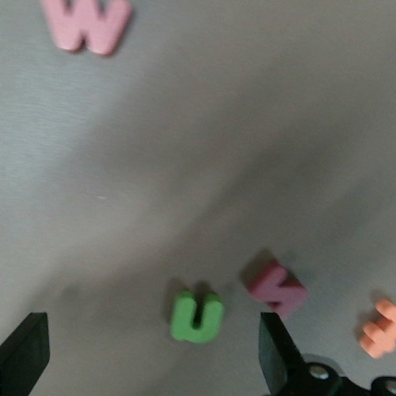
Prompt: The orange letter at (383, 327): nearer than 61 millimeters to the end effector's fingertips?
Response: no

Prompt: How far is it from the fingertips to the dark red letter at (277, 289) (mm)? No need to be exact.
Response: approximately 65 millimeters

